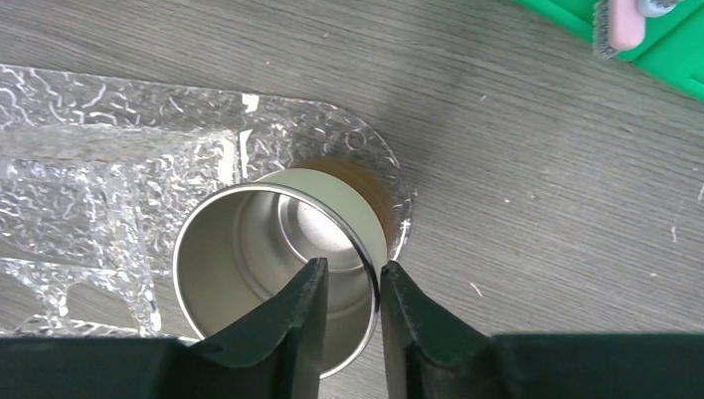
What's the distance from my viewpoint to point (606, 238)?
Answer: 20.5 centimetres
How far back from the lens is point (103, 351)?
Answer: 3.3 centimetres
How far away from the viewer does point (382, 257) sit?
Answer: 15.5 centimetres
